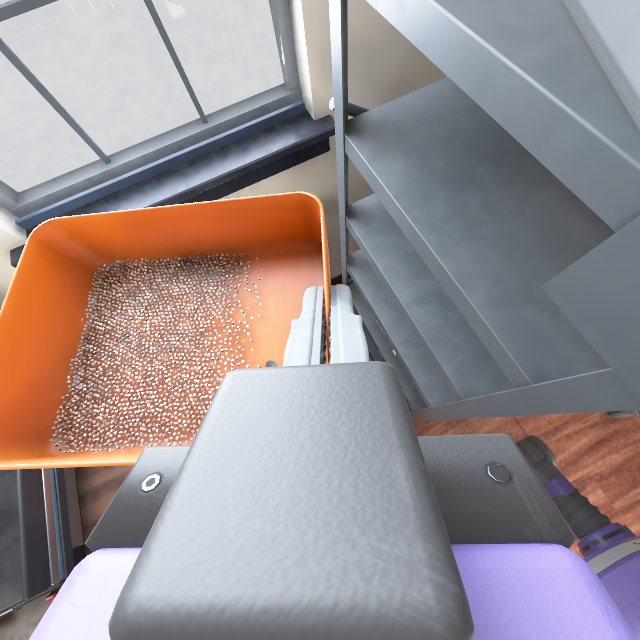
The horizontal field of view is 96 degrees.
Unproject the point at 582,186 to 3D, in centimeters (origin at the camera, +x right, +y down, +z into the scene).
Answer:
(15.2, -7.7, 16.6)

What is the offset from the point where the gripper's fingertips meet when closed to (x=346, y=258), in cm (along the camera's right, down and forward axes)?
(6.4, -14.8, 57.9)

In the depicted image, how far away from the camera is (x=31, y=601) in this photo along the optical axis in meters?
0.512

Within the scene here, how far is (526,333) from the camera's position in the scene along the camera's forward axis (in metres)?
0.303

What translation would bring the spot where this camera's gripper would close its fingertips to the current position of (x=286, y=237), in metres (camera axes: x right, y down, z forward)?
(-0.028, -0.046, 0.034)

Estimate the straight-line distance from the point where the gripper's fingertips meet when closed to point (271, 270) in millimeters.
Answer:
57

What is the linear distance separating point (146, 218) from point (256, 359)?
11.1 centimetres

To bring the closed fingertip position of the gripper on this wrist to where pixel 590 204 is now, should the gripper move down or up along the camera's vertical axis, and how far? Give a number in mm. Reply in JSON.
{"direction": "up", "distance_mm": 55}

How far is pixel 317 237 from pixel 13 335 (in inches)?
7.34

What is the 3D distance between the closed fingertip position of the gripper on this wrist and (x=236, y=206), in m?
0.078

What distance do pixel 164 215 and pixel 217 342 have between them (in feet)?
0.279

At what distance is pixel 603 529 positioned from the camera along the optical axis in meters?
0.669

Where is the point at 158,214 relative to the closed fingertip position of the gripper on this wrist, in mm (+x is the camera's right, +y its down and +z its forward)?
(-104, -52, 7)

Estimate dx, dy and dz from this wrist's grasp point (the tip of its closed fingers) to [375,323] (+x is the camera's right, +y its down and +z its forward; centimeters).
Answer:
(17.0, 2.4, 73.6)

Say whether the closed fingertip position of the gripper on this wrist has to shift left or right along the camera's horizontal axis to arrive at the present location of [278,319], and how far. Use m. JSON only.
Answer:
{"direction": "left", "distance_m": 0.032}

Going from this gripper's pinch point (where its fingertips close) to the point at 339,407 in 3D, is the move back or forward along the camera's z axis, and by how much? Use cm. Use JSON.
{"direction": "back", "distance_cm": 12.6}

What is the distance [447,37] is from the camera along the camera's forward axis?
0.204 metres

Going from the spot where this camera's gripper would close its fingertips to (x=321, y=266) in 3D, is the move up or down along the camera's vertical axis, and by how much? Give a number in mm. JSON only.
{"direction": "up", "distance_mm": 25}

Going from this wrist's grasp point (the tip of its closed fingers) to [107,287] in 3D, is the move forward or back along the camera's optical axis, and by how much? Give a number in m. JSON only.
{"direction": "forward", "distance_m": 0.040}

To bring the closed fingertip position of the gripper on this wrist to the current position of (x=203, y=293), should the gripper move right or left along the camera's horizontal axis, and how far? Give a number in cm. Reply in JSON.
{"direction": "left", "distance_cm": 8.7}
